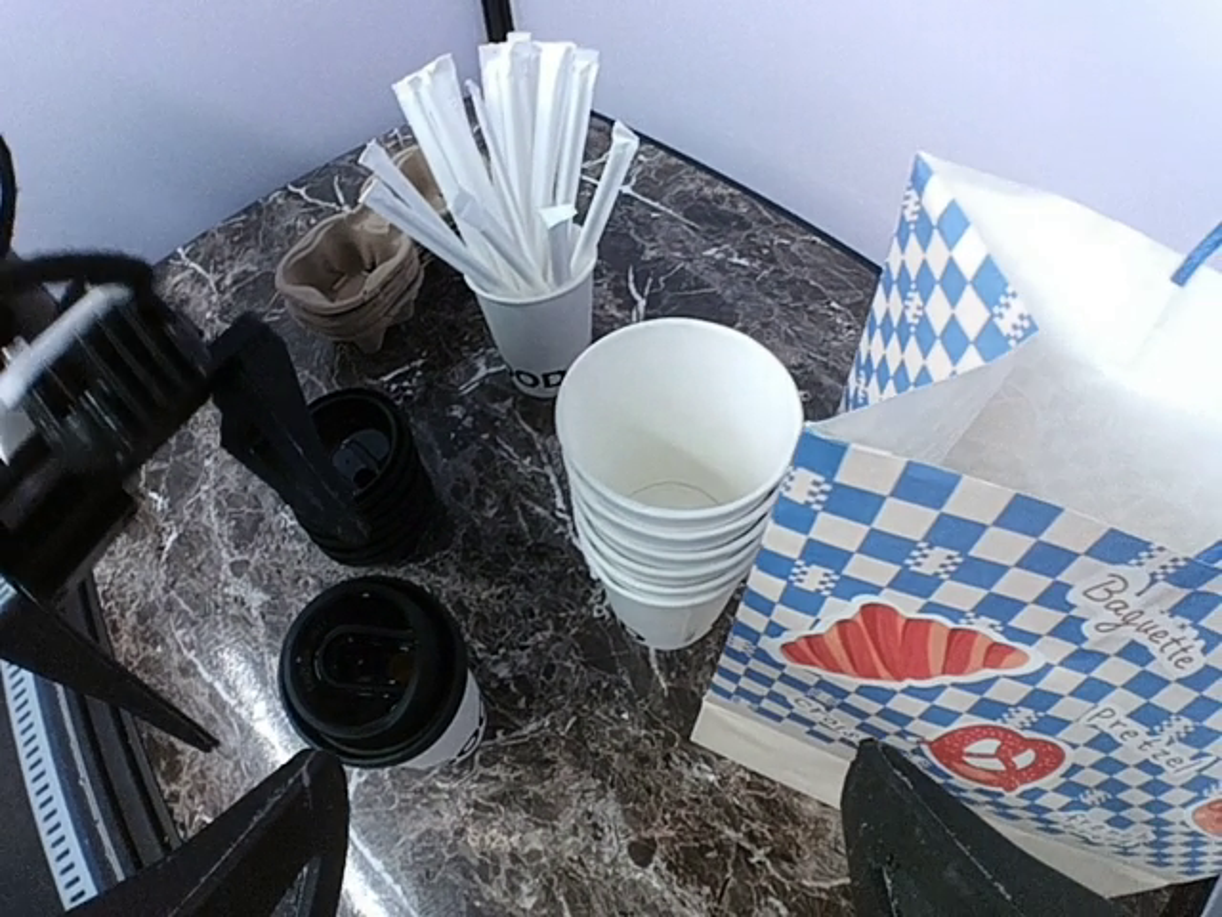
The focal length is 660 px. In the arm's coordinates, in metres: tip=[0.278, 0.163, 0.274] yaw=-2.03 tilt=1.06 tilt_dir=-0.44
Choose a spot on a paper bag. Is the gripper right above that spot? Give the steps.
Paper bag: at (1070, 363)
Where the gripper would land: (619, 840)
Offset right in the picture: about 0.169 m
Offset up in the picture: about 0.126 m
Picture right, in the arm's axes = (cos(yaw), sin(yaw)) = (cos(-2.03), sin(-2.03)) = (-0.443, -0.896)
Picture up, in the arm's axes = (-sin(yaw), cos(yaw)) = (0.896, -0.443)
Move = offset right * picture right + offset up * picture up = 0.169 * (-0.443, -0.896) + 0.126 * (0.896, -0.443) = (0.038, -0.207) m
New position = tip + move = (0.278, 0.163) + (0.038, -0.207) = (0.316, -0.044) m
Distance to move = sqrt(0.038^2 + (-0.207)^2) = 0.210 m
Lined up (within 0.02 m)? 0.210 >= 0.02, so no
